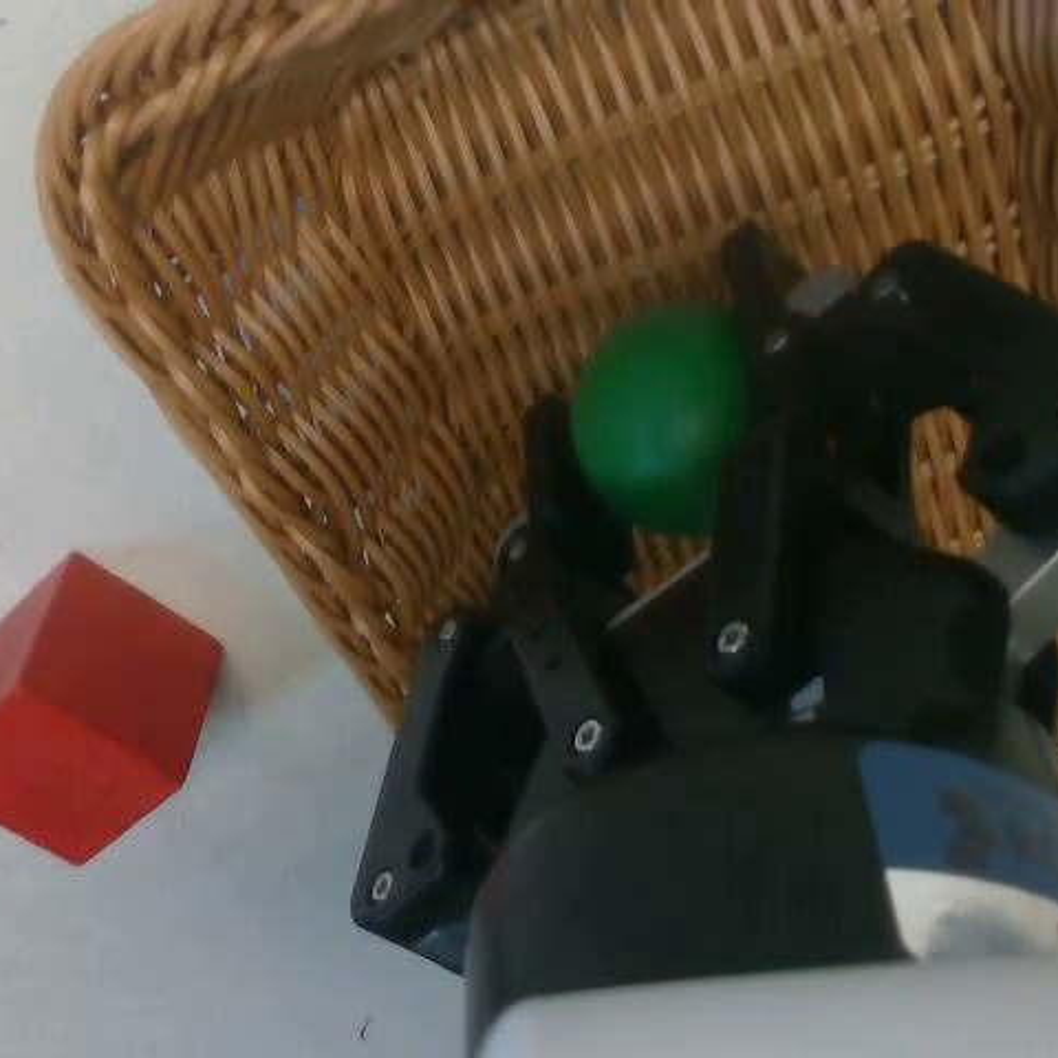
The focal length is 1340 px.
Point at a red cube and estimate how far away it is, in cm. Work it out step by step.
Pixel: (71, 728)
Edges: (18, 834), (142, 593)
Apparent size = √((142 - 18)² + (834 - 593)²) = 271 px
Physical size ≈ 6.9 cm
Distance = focal length × physical size / apparent size = 1340 × 6.9 / 271 = 34.1 cm
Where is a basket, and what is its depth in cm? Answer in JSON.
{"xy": [355, 225], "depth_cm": 27.3}
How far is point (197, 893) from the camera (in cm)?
44.9
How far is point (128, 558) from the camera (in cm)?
35.5
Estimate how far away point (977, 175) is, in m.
0.266
